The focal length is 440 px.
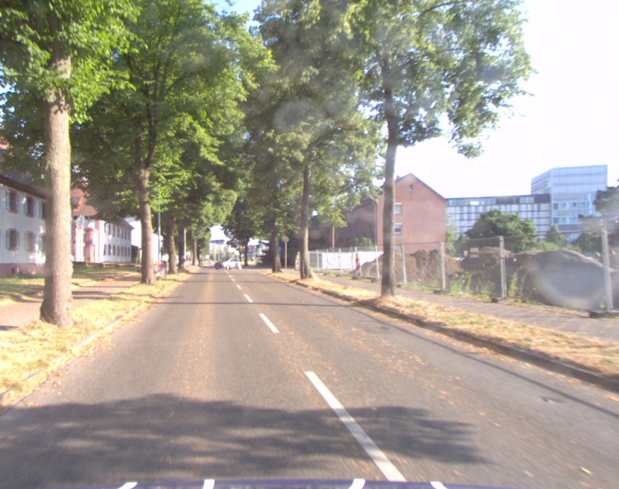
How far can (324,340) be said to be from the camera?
9.31m

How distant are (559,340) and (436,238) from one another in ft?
186

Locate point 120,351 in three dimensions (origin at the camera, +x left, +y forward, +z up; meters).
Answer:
(3.36, 7.22, -1.90)

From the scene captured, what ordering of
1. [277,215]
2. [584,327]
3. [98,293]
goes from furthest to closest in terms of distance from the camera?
1. [277,215]
2. [98,293]
3. [584,327]

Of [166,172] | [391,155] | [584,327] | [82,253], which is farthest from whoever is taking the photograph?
[82,253]

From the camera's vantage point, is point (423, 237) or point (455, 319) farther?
point (423, 237)

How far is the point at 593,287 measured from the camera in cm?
2555

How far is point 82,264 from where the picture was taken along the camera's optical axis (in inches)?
1721

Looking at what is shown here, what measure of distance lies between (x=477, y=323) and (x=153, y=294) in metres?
11.2

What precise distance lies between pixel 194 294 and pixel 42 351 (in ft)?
37.8

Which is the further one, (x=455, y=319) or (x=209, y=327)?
(x=455, y=319)

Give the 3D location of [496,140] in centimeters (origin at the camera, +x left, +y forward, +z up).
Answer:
(-569, 1618, 331)

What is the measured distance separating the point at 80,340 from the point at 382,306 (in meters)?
9.04

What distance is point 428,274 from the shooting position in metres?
40.8

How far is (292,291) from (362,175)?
8.27m

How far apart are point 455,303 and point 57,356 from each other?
44.5ft

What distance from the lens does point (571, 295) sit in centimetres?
2561

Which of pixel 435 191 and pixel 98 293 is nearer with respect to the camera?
pixel 98 293

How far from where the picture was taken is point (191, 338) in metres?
8.68

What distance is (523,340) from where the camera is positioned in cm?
941

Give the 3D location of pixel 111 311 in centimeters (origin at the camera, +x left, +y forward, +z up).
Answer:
(572, 1171, -192)

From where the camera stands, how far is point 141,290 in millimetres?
18019

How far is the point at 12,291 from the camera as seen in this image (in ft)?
46.0
